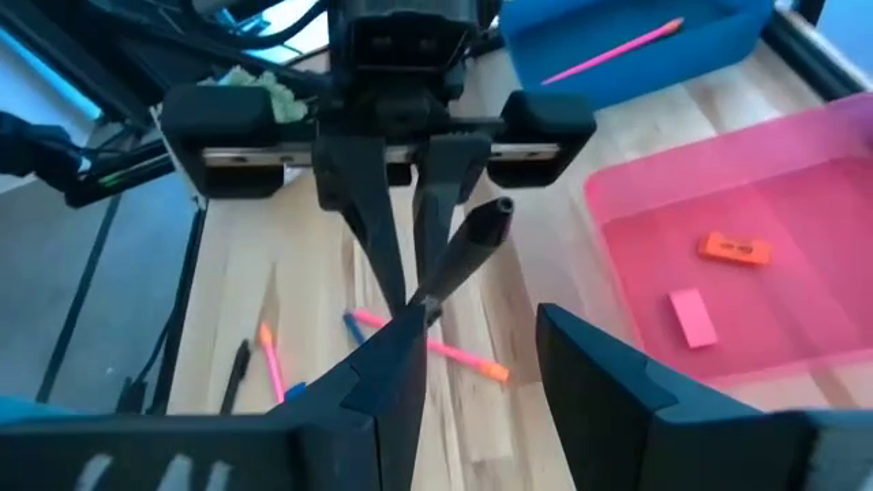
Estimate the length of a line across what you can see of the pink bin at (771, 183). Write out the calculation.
Real size ≈ 18.8 cm
Edge pixels: (726, 135), (793, 367)
Apparent size = √((793 - 726)² + (367 - 135)²) = 241 px
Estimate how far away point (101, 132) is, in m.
2.830
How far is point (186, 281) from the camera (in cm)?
56.8
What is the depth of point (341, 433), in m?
0.044
